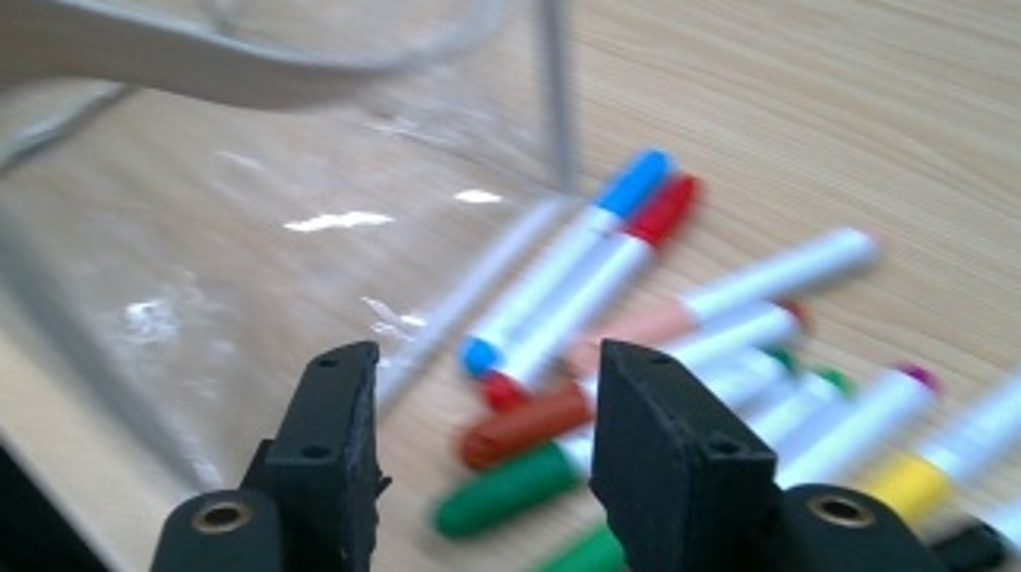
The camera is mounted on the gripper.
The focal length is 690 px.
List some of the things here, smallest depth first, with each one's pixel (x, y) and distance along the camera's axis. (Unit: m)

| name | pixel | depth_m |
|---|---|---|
| green marker | [557, 466] | 0.214 |
| purple marker | [899, 396] | 0.220 |
| green marker | [823, 399] | 0.221 |
| blue marker | [488, 342] | 0.243 |
| red marker | [624, 254] | 0.261 |

